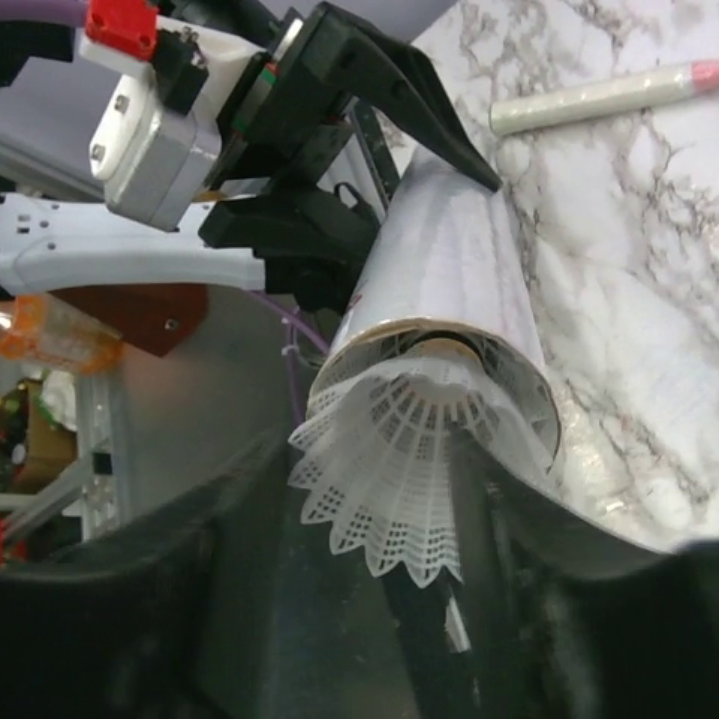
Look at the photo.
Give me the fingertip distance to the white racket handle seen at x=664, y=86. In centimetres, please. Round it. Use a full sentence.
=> Right now, the white racket handle seen at x=664, y=86 is 42 cm from the gripper tips.
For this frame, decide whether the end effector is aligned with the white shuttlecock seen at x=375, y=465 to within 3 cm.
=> yes
